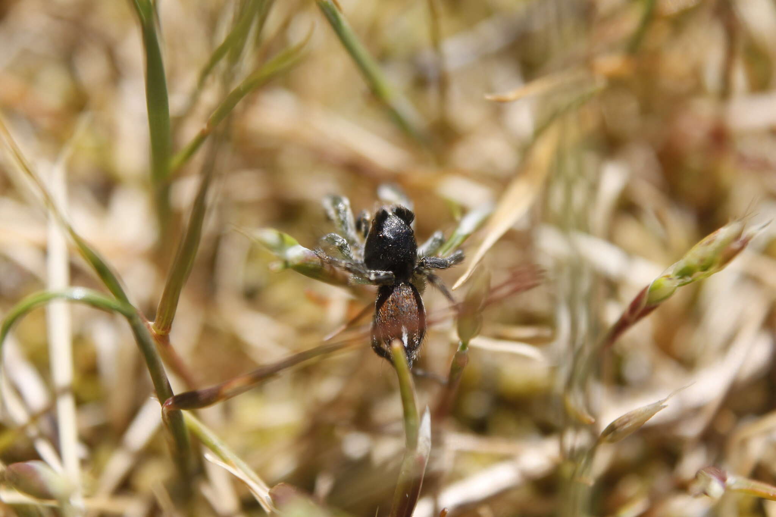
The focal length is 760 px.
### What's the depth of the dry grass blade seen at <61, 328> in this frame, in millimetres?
Its depth is about 30mm.

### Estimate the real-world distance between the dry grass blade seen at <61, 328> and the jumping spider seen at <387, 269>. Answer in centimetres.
Straight line: 1.3cm.

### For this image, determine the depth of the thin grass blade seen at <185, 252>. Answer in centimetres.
Its depth is about 2.4cm.

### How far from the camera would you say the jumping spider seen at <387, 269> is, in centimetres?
About 2.7cm.

